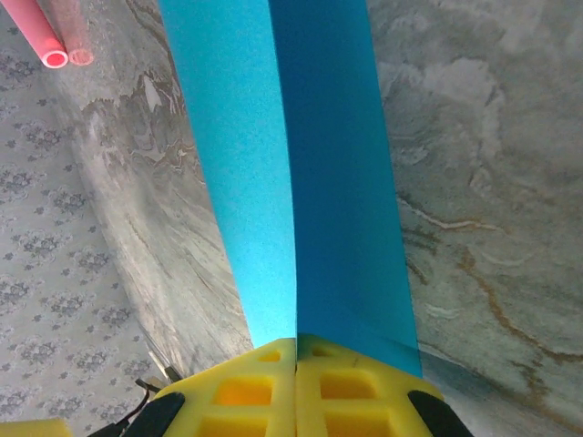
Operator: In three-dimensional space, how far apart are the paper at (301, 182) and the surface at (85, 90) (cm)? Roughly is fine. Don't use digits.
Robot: thirty-three centimetres
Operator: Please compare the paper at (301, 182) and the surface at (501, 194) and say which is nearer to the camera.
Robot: the surface at (501, 194)
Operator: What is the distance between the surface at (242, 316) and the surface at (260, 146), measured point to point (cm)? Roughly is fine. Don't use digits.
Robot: eleven centimetres
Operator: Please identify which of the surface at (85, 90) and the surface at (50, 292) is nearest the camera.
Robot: the surface at (85, 90)
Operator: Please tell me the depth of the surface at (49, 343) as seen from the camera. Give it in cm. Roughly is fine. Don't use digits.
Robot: sixty-one centimetres
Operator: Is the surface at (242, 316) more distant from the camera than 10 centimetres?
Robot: yes
